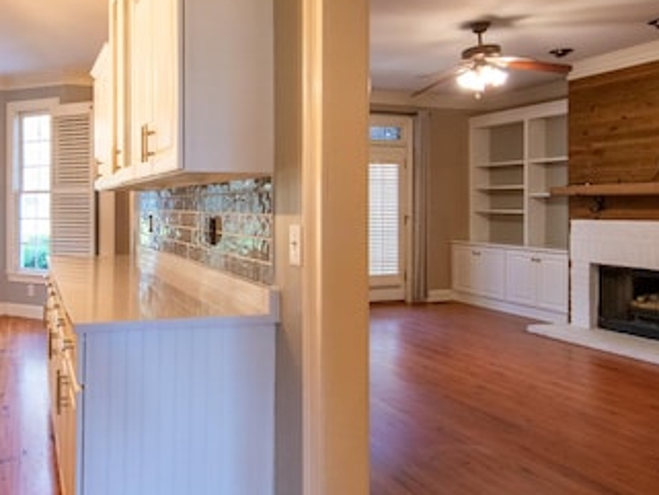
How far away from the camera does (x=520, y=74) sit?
21.9 feet

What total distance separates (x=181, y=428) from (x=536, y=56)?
5.43 m

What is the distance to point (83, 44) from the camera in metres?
4.82

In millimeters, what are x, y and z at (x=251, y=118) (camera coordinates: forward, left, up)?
(1866, 261, 424)

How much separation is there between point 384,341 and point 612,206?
8.42ft

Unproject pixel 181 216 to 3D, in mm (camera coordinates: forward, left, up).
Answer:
(3093, 819, 171)

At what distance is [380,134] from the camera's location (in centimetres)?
764

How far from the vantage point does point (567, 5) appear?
14.7 ft

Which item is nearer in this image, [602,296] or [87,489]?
[87,489]

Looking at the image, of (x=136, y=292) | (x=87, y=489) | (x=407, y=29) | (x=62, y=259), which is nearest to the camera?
(x=87, y=489)

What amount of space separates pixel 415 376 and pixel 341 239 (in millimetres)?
3194

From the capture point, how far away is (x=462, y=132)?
8.16m

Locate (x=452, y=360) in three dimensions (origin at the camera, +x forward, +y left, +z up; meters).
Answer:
(5.14, -0.94, -0.91)

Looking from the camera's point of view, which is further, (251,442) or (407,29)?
(407,29)

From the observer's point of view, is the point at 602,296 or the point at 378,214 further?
the point at 378,214

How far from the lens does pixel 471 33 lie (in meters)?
5.08

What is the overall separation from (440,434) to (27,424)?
7.69ft

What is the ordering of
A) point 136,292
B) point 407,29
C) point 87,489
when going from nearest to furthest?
point 87,489, point 136,292, point 407,29

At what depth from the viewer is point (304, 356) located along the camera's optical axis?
1690mm

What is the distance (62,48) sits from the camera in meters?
4.90

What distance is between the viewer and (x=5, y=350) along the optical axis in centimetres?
469

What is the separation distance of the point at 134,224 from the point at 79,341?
119 inches

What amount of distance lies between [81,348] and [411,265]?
21.5 ft
